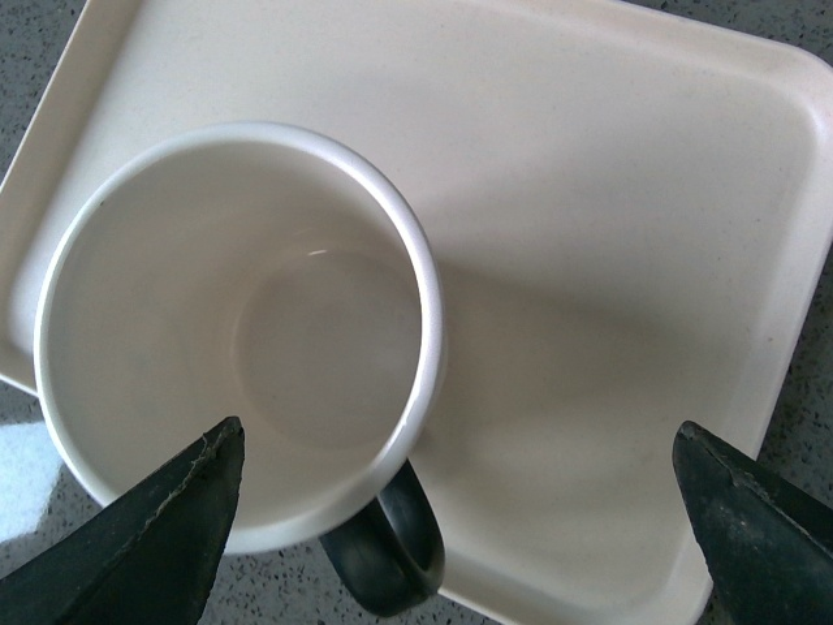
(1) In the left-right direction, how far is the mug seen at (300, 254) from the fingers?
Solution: 2.1 in to the left
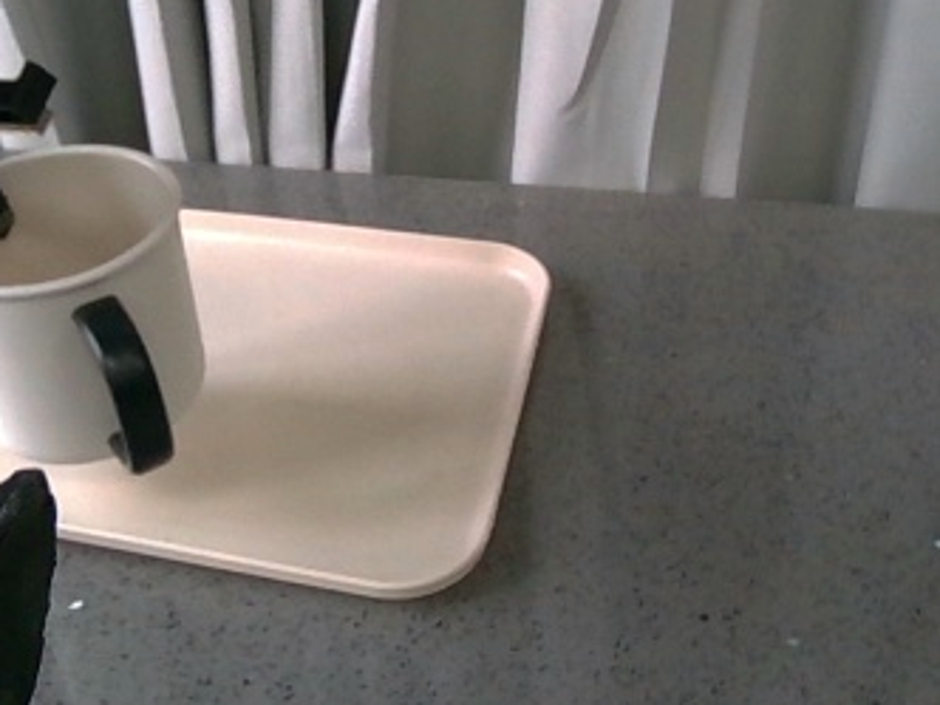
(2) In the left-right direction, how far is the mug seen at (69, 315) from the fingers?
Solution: 5.0 in to the left
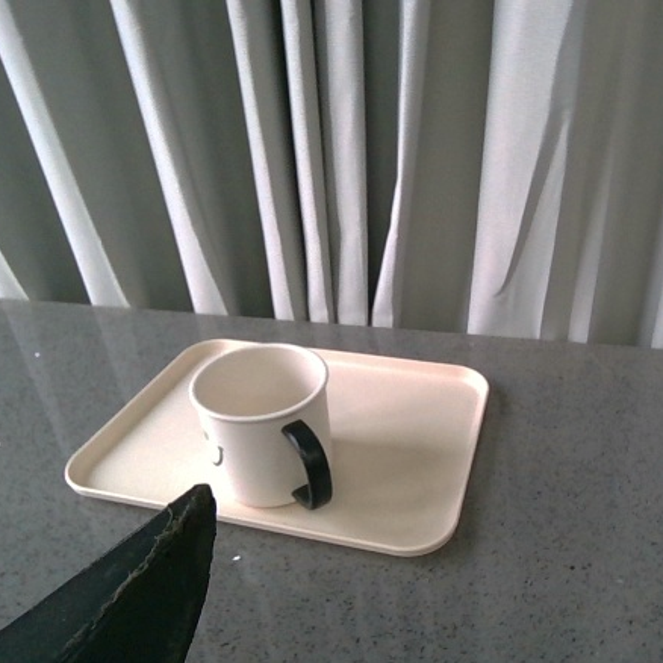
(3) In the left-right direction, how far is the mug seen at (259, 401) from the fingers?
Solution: 5.1 in to the left
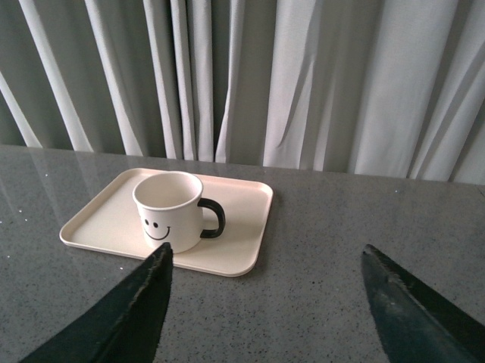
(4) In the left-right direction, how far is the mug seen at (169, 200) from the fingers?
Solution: 4.8 in to the left
